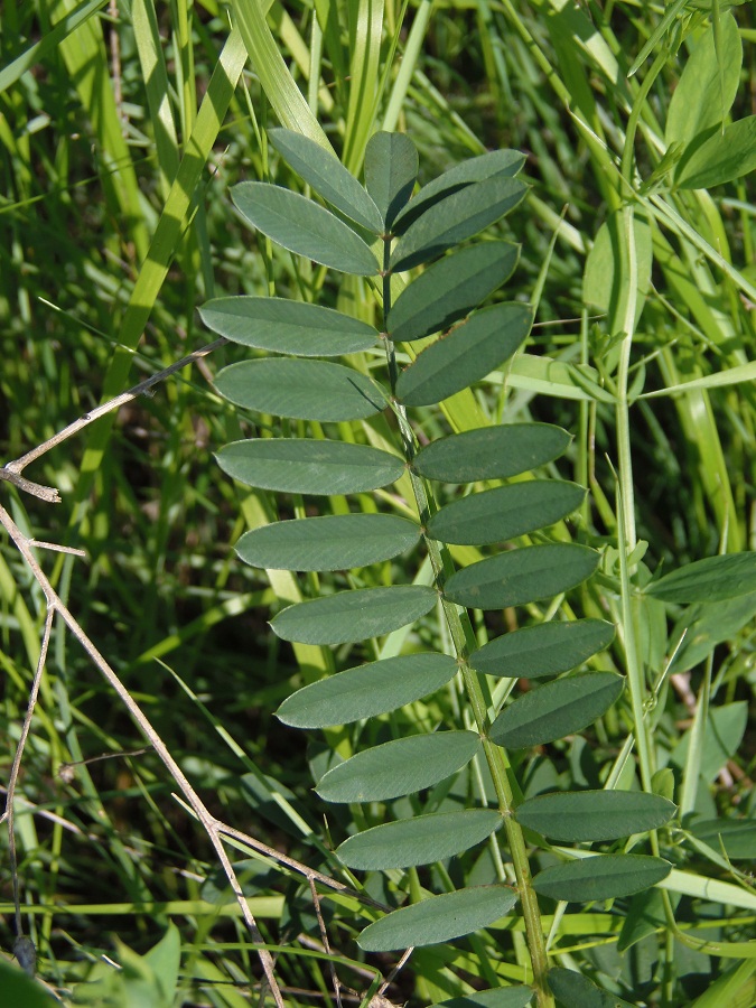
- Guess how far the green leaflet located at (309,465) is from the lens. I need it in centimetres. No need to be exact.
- 22 centimetres
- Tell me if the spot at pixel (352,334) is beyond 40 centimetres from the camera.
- no
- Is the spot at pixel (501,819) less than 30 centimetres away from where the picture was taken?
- yes
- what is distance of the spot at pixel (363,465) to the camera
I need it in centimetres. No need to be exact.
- 22 centimetres
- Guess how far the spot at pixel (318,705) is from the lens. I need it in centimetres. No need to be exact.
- 22 centimetres
